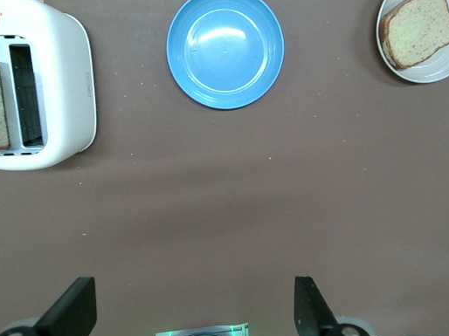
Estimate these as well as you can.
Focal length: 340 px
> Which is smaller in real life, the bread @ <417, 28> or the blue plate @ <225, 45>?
The bread.
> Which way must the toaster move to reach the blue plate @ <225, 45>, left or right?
Right.
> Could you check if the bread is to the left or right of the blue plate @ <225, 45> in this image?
Right.
